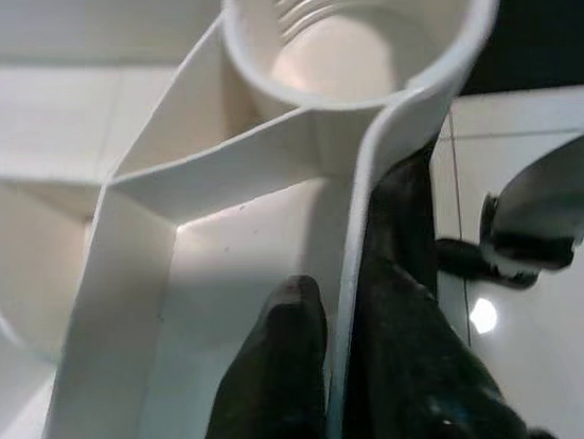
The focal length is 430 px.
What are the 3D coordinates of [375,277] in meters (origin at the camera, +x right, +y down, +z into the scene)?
(0.015, 0.011, 0.078)

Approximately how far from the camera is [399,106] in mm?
86

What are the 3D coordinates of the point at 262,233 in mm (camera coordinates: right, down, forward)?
(-9, 5, 136)

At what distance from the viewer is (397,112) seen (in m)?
0.087

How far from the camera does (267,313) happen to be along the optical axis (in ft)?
0.271

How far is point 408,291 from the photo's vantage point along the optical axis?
0.074 metres

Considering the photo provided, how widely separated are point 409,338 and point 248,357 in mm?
25

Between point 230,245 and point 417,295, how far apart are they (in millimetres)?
77

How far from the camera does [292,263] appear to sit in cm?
12.9

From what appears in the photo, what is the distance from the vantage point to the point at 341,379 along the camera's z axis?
75mm

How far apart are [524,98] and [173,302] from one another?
34.83 inches

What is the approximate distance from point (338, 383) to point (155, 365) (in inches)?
3.16

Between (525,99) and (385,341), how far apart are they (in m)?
0.915

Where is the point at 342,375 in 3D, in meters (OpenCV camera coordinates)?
(0.009, 0.027, 0.074)

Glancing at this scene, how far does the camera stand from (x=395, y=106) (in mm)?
86

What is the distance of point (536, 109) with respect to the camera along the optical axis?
0.826 metres

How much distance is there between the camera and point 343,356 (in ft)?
0.238
